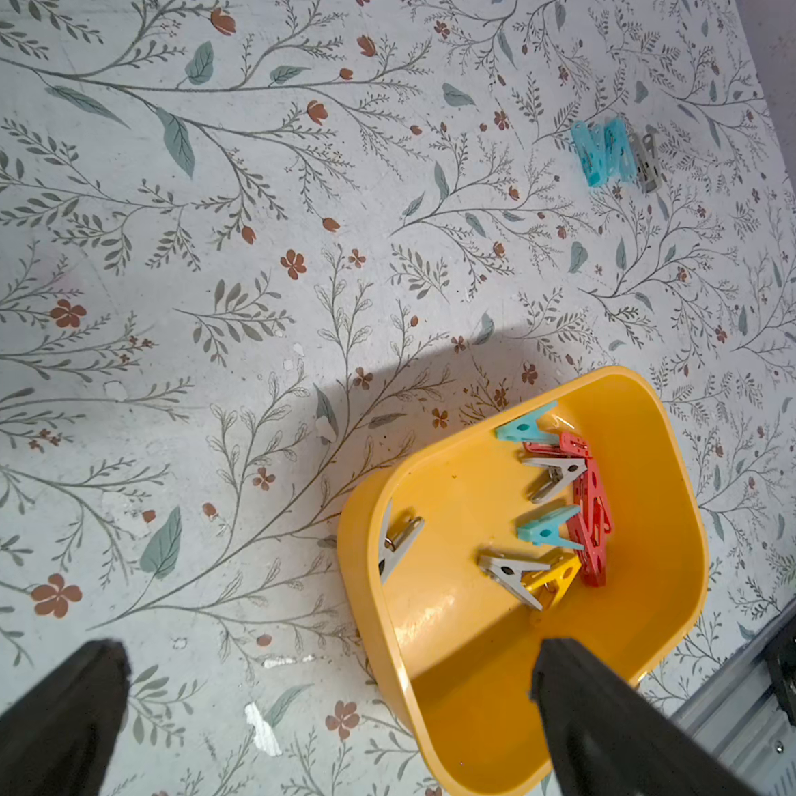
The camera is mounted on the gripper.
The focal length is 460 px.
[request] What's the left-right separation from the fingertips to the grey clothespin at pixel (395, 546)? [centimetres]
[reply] 2.8 to the right
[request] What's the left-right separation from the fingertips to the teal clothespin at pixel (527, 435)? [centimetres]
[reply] 13.0 to the right
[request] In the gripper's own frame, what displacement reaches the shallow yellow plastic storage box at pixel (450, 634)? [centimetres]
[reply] 6.3 to the right; 16.3 down; 13.3 forward
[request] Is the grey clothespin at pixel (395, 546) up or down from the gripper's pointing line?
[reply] down
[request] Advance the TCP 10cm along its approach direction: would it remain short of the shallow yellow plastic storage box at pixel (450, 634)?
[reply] yes
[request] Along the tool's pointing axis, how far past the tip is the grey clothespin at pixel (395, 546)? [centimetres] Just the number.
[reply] 14.9
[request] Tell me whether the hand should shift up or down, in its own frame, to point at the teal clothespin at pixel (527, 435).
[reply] down
